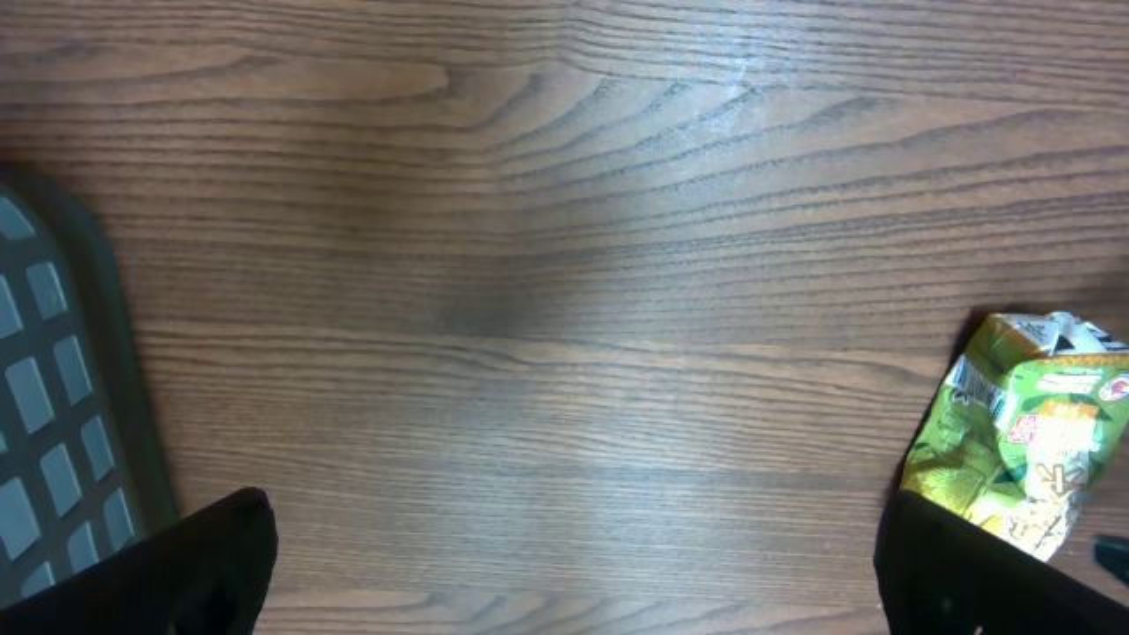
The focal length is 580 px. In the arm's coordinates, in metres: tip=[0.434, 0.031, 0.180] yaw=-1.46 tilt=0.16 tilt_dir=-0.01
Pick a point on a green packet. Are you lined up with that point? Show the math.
Green packet: pixel (1013, 447)
Going straight down, the gripper lands at: (558, 273)
Offset right in the picture ~ 0.213 m
Offset up in the picture ~ -0.073 m
Picture right, in the arm's axes = (cos(yaw), sin(yaw)) = (cos(-1.46), sin(-1.46)) = (0.111, -0.994)
Picture up, in the arm's axes = (-sin(yaw), cos(yaw)) = (0.994, 0.111)
Move = offset right * picture right + offset up * picture up = 0.213 * (0.111, -0.994) + (-0.073) * (0.994, 0.111) = (-0.049, -0.220) m
Goal = tip + move = (0.434, 0.031) + (-0.049, -0.220) = (0.385, -0.189) m
Distance to move = sqrt((-0.049)**2 + (-0.220)**2) = 0.225 m
Lined up (within 0.02 m)? 0.225 >= 0.02, so no
